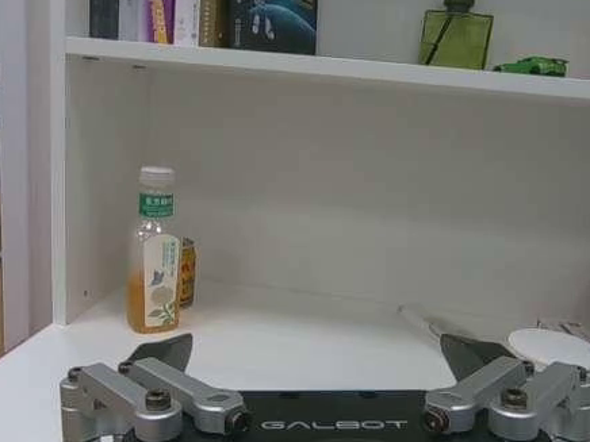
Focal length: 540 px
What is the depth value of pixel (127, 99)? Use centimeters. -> Around 76 cm.
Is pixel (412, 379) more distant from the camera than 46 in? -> Nope.
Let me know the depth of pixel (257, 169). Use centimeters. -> Close to 83 cm.
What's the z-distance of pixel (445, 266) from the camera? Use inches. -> Its depth is about 32 in.
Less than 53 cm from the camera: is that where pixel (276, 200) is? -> Nope.
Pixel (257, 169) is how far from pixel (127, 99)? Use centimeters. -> My estimate is 22 cm.
